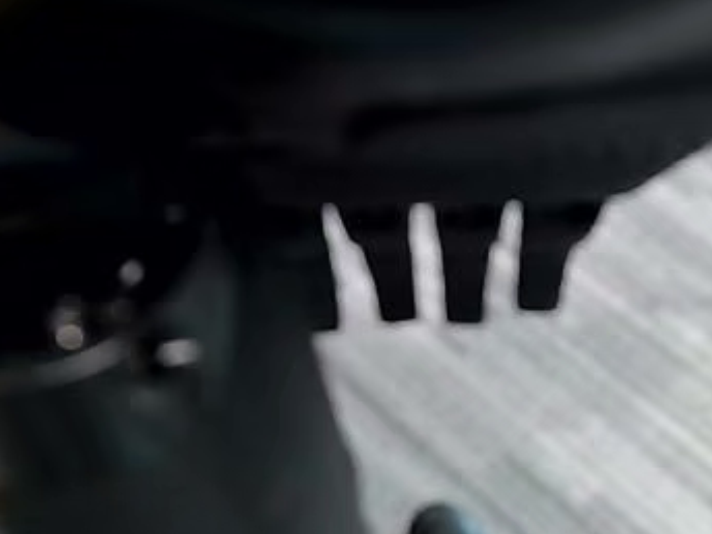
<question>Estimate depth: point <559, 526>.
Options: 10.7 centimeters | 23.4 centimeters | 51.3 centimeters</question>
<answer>51.3 centimeters</answer>
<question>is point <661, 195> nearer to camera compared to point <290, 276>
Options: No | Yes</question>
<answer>No</answer>
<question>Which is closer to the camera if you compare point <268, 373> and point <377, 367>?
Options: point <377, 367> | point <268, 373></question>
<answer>point <268, 373></answer>
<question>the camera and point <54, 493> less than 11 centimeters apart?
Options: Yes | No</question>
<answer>Yes</answer>
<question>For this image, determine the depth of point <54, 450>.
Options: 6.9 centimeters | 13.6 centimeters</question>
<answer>6.9 centimeters</answer>
